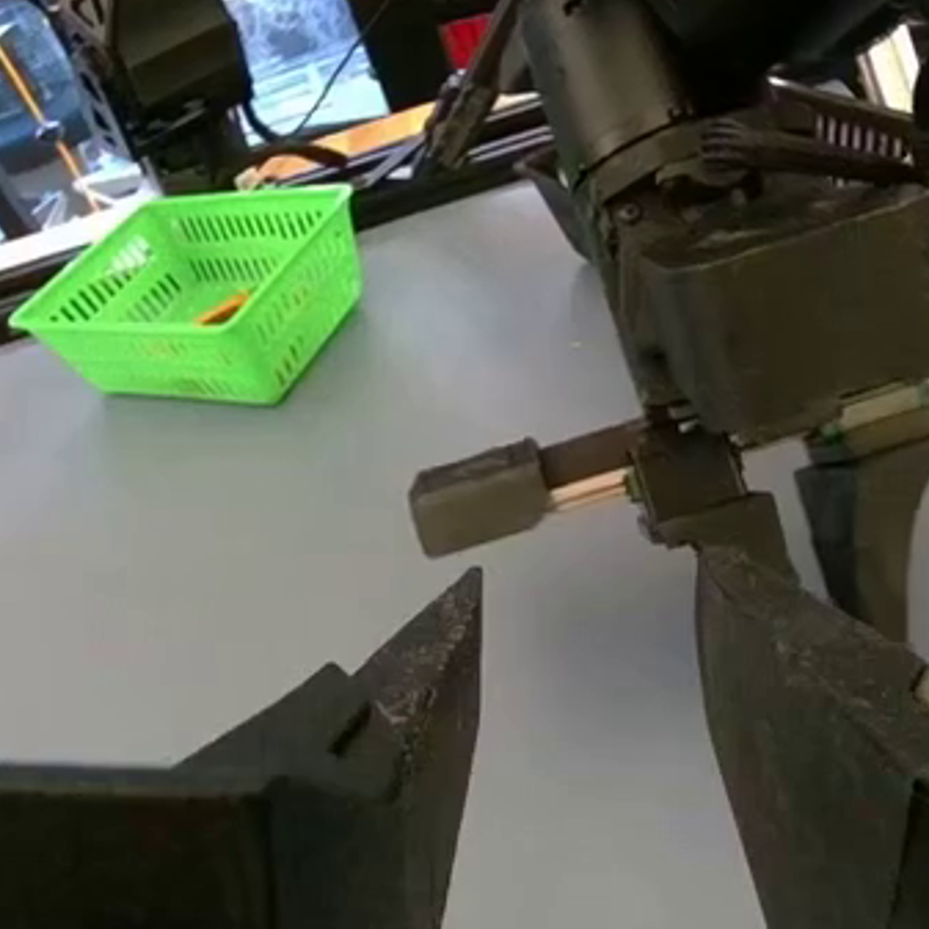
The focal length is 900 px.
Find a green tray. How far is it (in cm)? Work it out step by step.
Position in the image: (254, 243)
Opposite edges: (34, 296), (359, 296)
Size in the image = 359 - 34 = 325 px
Actual size ≈ 16.6 cm
Distance = focal length × actual size / size in the image = 900 × 16.6 / 325 = 46.0 cm
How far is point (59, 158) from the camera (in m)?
2.289
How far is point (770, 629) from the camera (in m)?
0.080
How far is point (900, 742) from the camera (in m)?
0.061
